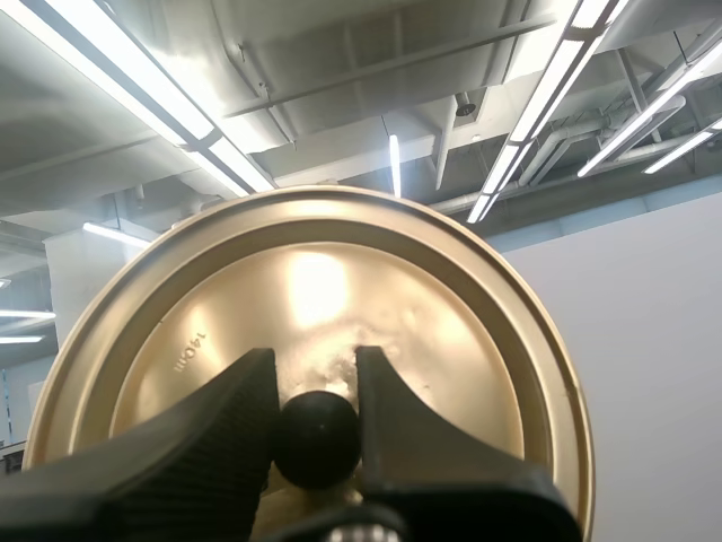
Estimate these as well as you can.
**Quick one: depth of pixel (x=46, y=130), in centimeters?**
Roughly 206.6 cm.

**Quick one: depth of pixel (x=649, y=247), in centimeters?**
Roughly 49.6 cm.

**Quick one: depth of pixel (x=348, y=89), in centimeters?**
Roughly 226.5 cm.

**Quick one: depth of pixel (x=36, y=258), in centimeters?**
Roughly 412.4 cm.

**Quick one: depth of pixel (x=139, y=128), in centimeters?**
Roughly 218.9 cm.

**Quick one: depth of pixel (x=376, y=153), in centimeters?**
Roughly 398.2 cm.

